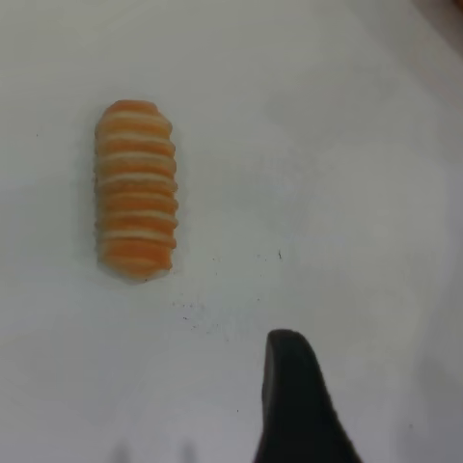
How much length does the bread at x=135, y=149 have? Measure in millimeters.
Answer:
135 millimeters.
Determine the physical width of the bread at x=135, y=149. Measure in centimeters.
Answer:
5.7 centimeters.
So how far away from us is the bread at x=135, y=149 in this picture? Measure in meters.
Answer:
0.422 meters.
